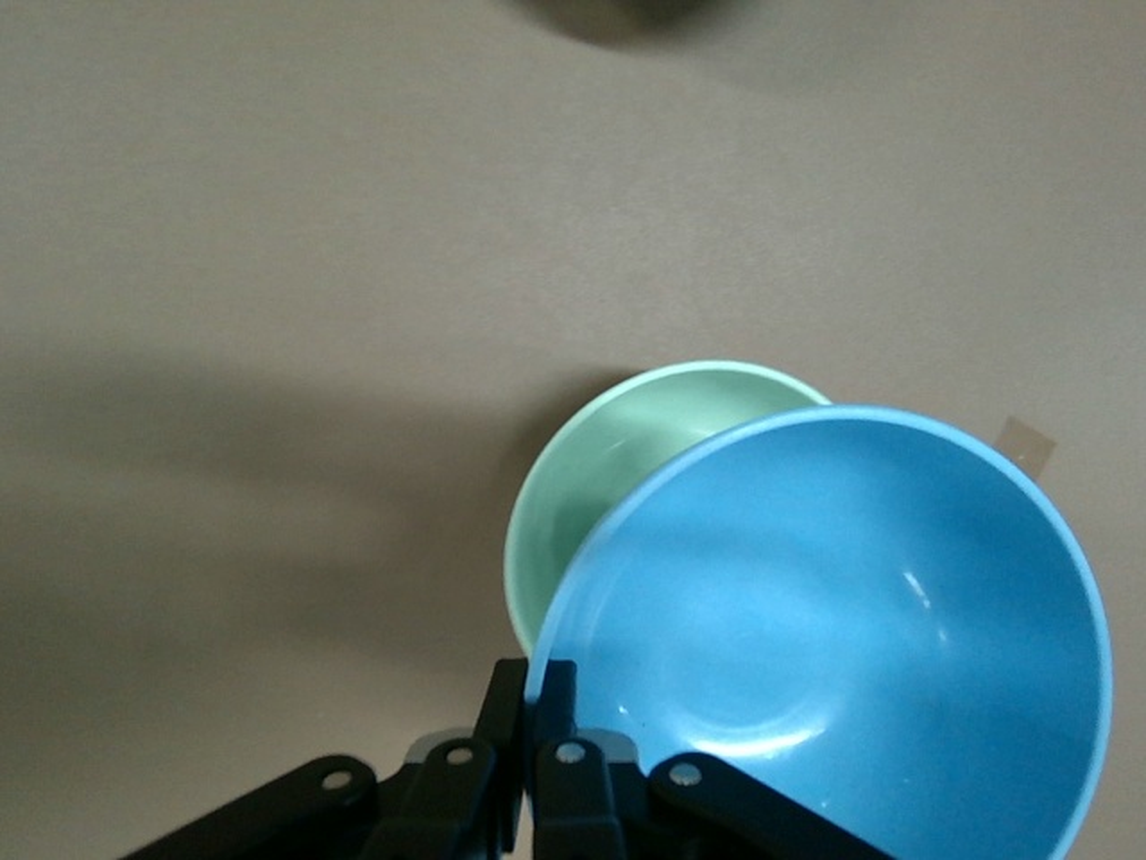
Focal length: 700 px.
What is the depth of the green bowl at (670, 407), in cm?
24.1
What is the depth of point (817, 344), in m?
0.285
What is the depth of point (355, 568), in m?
0.271
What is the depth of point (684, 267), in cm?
27.1
